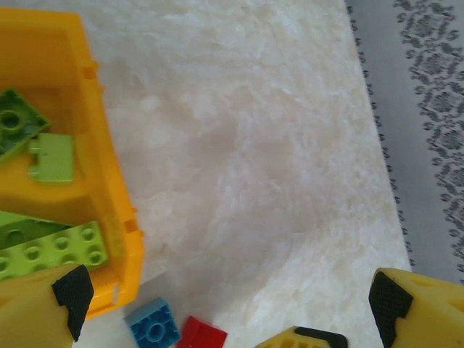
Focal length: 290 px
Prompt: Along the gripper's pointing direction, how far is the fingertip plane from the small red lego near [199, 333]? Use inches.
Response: 3.3 inches.

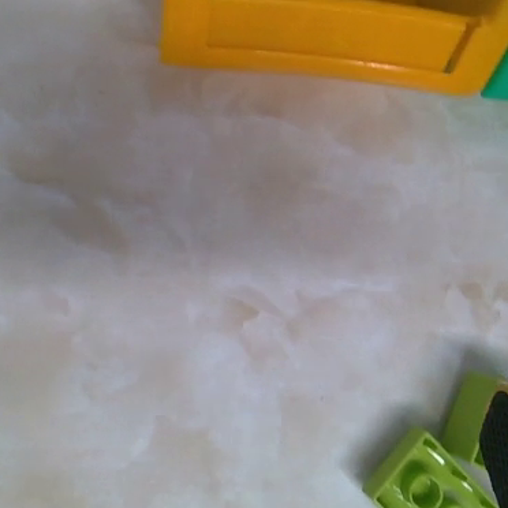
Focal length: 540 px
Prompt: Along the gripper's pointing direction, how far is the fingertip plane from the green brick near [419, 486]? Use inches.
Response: 2.5 inches.

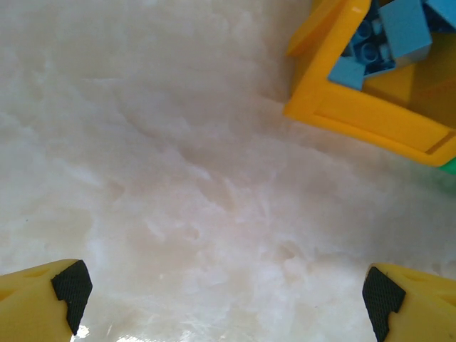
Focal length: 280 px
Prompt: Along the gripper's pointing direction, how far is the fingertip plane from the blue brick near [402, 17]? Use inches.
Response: 4.7 inches.

